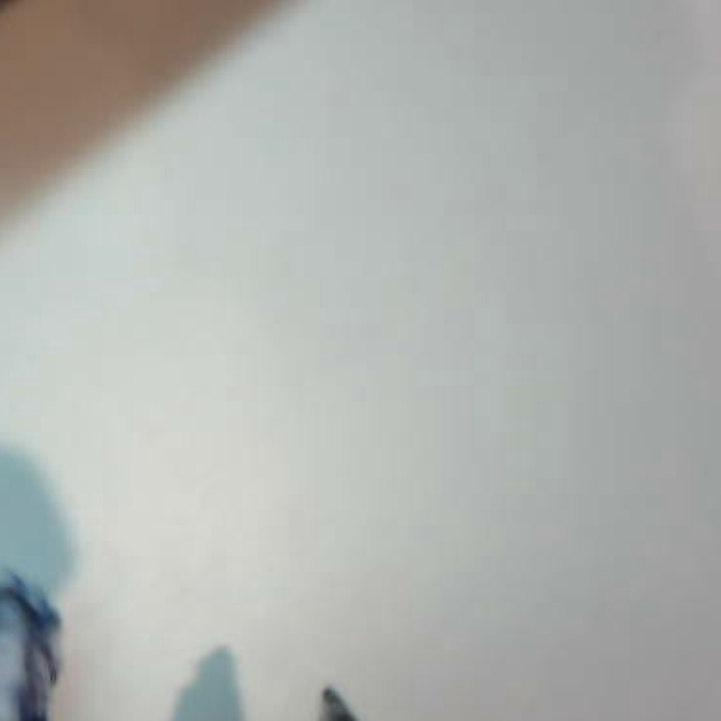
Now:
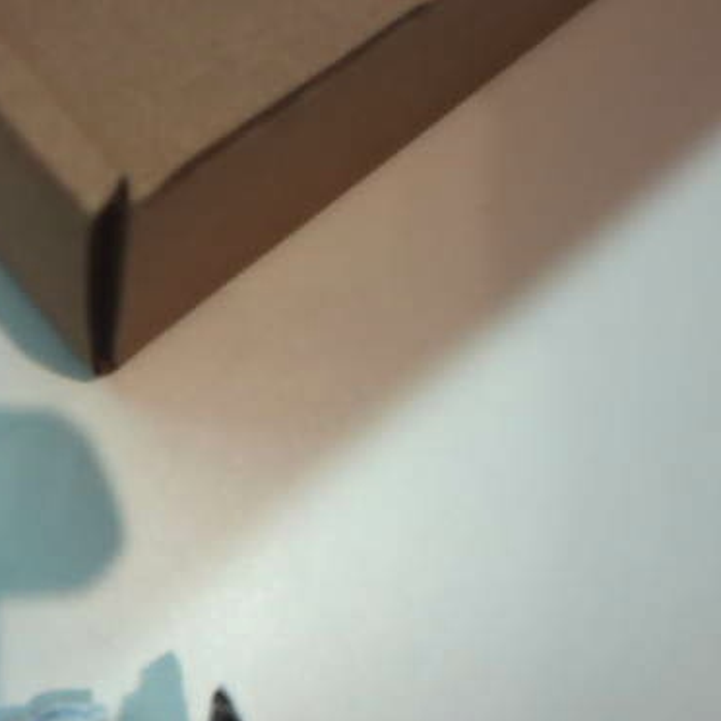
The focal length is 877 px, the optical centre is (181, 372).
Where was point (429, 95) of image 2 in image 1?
out of view
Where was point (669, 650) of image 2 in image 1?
[363, 320]
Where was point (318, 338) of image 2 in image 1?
[48, 77]
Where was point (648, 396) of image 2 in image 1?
[341, 117]
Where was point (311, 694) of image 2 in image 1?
[50, 370]
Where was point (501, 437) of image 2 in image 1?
[213, 155]
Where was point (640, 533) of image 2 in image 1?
[336, 228]
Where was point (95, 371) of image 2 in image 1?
out of view
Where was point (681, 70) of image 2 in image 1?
out of view
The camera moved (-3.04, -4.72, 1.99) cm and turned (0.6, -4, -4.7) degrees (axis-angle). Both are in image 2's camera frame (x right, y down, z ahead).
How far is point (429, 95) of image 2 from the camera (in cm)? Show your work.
In image 1: out of view, so can't triangulate
Depth by eye ≈ 12.8 cm
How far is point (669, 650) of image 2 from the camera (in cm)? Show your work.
In image 1: (363, 320)
Lens distortion: small
Corrected for the turn = (363, 320) rotated by (-0.6, 4, 4.7) degrees = (431, 346)
Parallax in y = 346 - 650 = -304 px
Pixels from centre = 346 - 372 = -26 px
Depth = (focal length · move down - pixels from centre · move ahead) / parallax = (877 · (-4.72) - (-26) · 1.99) / (-304) = (-4139.44 - (-51.74)) / (-304) = -4087.7 / (-304) = 13.4 cm
